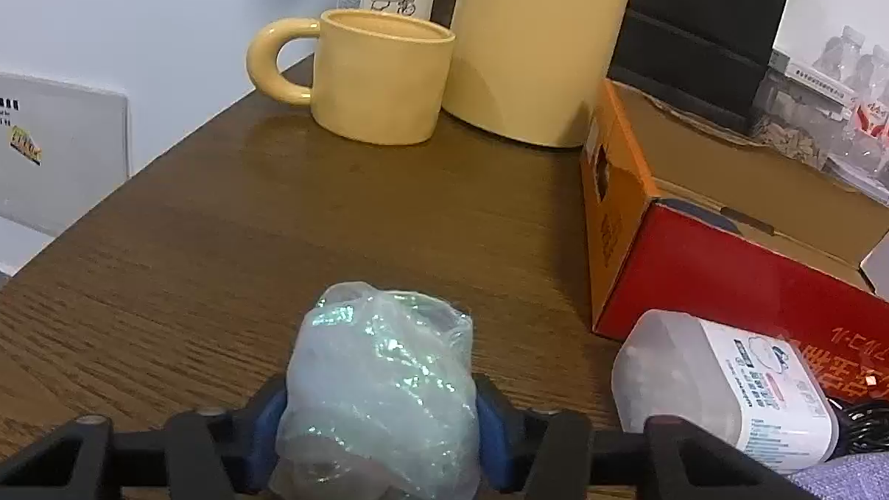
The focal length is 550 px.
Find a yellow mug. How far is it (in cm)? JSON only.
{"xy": [376, 75], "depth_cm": 34.2}
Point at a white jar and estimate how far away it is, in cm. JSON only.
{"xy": [731, 400], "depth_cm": 14.8}
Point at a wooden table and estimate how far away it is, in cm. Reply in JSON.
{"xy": [208, 275], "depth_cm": 23.1}
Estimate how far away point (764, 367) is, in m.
0.167
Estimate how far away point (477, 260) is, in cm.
27.4
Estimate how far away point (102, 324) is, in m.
0.195
